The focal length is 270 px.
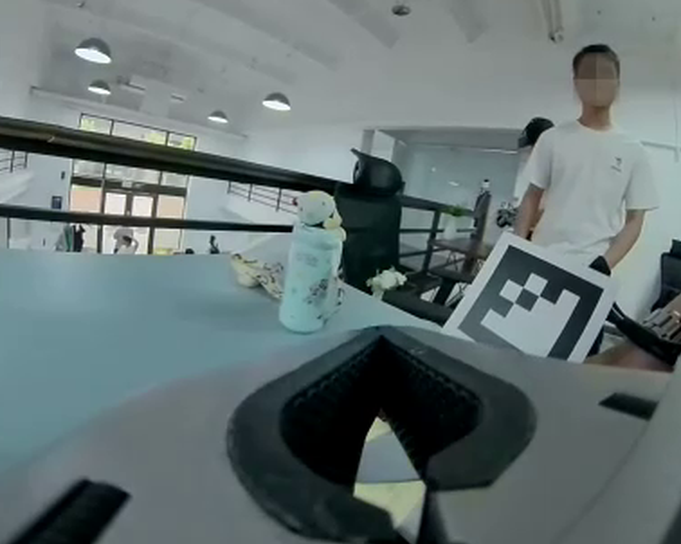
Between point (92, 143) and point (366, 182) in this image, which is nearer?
point (92, 143)

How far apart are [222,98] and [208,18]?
8.048 feet

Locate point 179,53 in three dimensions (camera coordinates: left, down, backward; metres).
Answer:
(3.340, -4.341, -3.753)

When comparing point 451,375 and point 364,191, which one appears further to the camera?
point 364,191

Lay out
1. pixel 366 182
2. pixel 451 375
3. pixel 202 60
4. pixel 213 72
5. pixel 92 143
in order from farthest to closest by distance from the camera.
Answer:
pixel 213 72, pixel 202 60, pixel 366 182, pixel 92 143, pixel 451 375

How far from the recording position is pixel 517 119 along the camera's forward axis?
2.96 m

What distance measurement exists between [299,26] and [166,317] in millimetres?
5162

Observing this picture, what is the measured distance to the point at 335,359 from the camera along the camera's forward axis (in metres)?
0.08

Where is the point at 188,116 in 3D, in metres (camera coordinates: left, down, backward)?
(3.706, -3.615, -5.159)

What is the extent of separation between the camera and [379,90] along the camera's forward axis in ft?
13.89

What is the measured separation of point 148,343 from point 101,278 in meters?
0.21

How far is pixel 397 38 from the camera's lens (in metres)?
3.57

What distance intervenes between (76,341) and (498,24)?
4.90 meters

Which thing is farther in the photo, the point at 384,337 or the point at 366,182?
the point at 366,182

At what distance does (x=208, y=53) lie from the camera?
3.84 meters

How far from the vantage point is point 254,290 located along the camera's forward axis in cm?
55.0

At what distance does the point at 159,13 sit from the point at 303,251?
5545 millimetres

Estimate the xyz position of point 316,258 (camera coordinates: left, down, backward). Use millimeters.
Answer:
(36, -19, -403)

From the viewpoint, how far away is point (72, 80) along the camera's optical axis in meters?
3.04

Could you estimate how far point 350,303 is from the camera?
0.61 meters

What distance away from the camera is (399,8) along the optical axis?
1.91 meters

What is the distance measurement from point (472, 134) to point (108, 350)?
15.581ft

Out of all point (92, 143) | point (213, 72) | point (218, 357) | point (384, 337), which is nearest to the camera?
point (384, 337)
